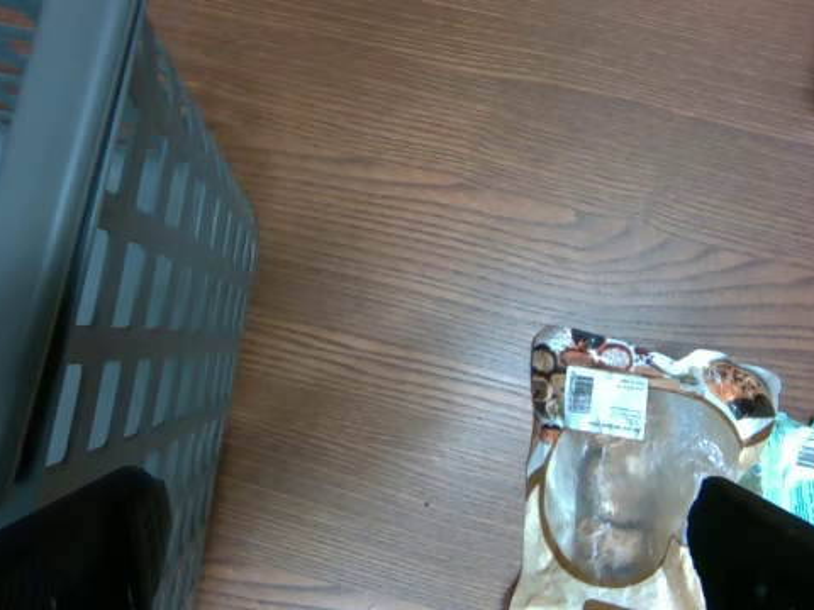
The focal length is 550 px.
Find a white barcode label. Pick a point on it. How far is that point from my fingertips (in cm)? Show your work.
Where the fingertips would meet: at (418, 501), depth: about 9.5 cm
White barcode label: at (604, 395), depth: about 34.1 cm
Forward = object depth - fingertip depth = 34.1 - 9.5 = 24.6 cm
Right of the fingertips: about 11.2 cm
Down from the fingertips: about 2.1 cm
Distance = sqrt(forward^2 + right^2 + down^2) = sqrt(24.6^2 + 11.2^2 + 2.1^2) = 27.1 cm
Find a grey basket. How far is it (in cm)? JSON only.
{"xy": [70, 229], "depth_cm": 10.0}
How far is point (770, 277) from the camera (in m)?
0.386
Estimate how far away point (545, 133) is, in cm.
39.2
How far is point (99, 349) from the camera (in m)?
0.146
